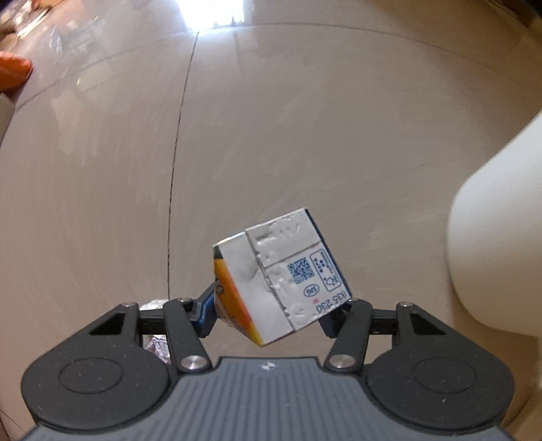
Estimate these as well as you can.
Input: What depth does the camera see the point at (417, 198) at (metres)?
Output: 0.263 m
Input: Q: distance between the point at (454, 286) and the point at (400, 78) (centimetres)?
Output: 32.4 cm
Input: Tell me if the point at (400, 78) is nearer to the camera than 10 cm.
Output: No
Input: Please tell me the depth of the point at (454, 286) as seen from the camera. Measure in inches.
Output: 9.1 in
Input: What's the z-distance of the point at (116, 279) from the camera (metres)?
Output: 0.252 m
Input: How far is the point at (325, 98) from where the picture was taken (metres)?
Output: 0.306 m
